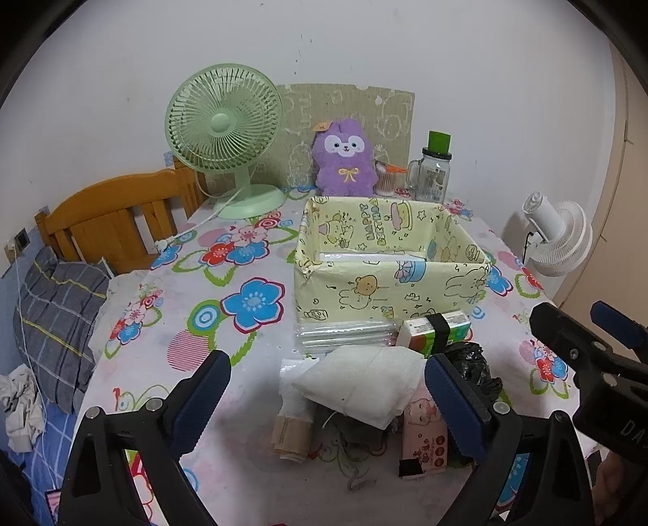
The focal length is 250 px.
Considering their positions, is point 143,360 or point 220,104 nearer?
point 143,360

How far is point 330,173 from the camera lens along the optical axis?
51.0 centimetres

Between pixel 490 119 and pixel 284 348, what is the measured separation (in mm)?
814

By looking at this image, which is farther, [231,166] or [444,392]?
[231,166]

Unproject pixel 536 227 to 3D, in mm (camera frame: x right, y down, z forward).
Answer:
(668, -177, 568)

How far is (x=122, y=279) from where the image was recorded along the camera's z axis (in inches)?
20.03

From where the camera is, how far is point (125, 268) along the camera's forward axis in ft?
2.378

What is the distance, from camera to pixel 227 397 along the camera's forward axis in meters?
0.214

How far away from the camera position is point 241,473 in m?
0.158

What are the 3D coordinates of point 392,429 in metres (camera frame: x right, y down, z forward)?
(0.052, 0.115, 0.168)

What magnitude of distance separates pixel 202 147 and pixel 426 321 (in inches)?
17.31

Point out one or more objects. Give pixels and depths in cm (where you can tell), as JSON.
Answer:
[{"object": "yellow cartoon-print box", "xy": [389, 279], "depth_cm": 21.4}, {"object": "purple plush", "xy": [344, 158], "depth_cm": 49.9}, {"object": "green-lidded jar", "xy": [435, 170], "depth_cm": 49.6}, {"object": "pink tissue pack", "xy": [423, 441], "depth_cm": 16.6}, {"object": "white soft pack", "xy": [361, 384], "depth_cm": 16.5}, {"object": "wooden headboard", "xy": [114, 219]}]

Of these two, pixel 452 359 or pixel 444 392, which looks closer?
pixel 444 392

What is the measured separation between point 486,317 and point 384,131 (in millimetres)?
522

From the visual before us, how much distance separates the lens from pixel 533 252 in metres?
0.619

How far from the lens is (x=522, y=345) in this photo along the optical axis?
0.814 ft

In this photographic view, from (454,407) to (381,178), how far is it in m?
0.582

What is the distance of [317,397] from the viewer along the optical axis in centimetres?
17.2
